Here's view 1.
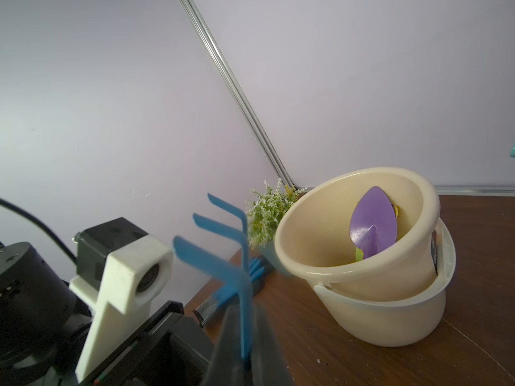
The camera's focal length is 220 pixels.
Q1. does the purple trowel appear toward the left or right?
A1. Right.

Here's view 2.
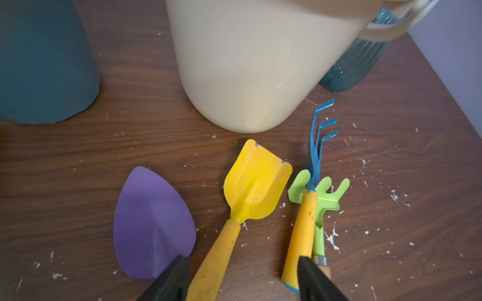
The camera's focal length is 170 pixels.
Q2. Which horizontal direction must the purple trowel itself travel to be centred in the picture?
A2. Right.

